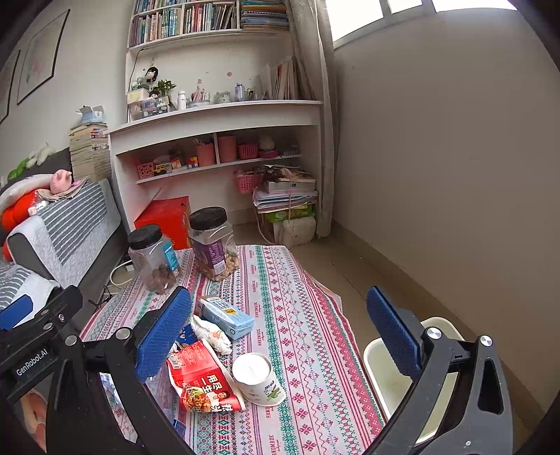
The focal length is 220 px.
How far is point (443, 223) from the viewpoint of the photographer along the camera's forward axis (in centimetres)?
54.4

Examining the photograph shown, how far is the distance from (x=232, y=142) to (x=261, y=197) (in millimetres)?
377

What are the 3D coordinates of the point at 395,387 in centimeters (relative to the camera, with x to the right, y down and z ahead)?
(26.4, 36.4, 33.9)

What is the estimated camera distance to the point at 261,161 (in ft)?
4.178

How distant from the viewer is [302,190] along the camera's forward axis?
3.541ft

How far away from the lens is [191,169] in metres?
1.073

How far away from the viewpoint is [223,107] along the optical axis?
0.740 meters

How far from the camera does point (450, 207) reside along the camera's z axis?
50.8 centimetres

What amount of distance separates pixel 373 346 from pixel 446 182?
531 mm

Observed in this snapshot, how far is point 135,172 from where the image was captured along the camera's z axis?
3.138 feet

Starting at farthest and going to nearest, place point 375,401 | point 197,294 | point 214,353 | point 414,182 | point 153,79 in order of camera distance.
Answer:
point 153,79, point 414,182, point 197,294, point 214,353, point 375,401

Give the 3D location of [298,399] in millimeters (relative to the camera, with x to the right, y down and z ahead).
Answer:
(27, 258, 249)

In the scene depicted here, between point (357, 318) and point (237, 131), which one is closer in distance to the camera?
point (357, 318)

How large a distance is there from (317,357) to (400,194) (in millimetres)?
662

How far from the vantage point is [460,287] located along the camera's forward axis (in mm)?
485

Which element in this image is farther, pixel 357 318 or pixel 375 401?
pixel 357 318

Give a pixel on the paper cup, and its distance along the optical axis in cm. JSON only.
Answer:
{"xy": [257, 379], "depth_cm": 21.8}

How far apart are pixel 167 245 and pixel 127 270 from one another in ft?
2.633

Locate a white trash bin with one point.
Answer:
(374, 367)
